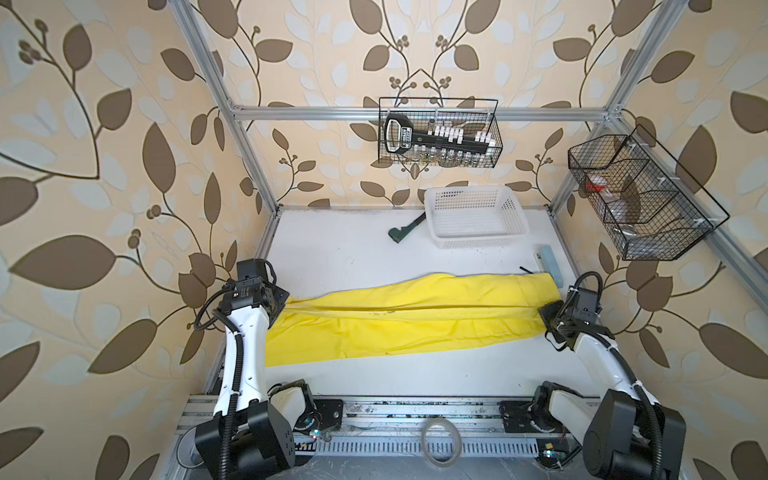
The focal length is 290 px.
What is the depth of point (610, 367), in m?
0.500
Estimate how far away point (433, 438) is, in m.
0.726
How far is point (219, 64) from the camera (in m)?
0.843
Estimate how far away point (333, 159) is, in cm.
108.5
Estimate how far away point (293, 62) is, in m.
0.838
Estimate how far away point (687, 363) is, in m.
0.712
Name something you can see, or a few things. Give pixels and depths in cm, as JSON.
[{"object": "black tool in basket", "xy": [401, 136], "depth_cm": 86.6}, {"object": "dark green pipe wrench", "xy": [397, 234], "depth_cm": 113.1}, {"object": "clear tape roll", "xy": [458, 440], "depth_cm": 68.6}, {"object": "aluminium frame post", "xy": [669, 11], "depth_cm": 71.9}, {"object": "white plastic laundry basket", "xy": [473, 216], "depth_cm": 120.7}, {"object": "red item in basket", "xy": [589, 185], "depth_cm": 83.6}]
